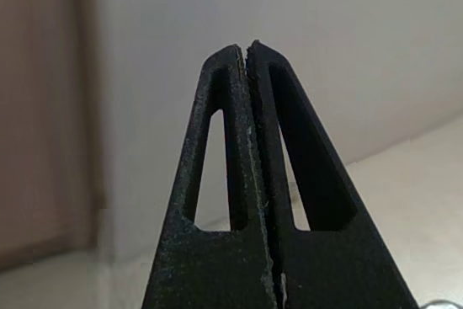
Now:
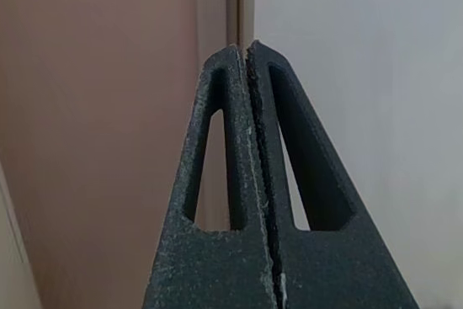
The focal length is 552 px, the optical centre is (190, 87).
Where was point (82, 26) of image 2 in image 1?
out of view
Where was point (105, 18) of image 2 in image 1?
out of view
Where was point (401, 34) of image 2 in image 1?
out of view
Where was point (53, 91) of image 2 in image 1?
out of view
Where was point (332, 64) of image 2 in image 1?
[189, 3]
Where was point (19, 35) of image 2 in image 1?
out of view
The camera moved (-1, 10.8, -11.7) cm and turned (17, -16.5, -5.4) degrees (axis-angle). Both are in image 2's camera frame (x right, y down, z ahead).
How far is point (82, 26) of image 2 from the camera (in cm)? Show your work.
Same point in image 1: out of view, so can't triangulate
Estimated depth ≈ 62.4 cm
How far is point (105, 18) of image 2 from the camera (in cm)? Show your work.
Same point in image 1: out of view, so can't triangulate
Estimated depth ≈ 62.4 cm
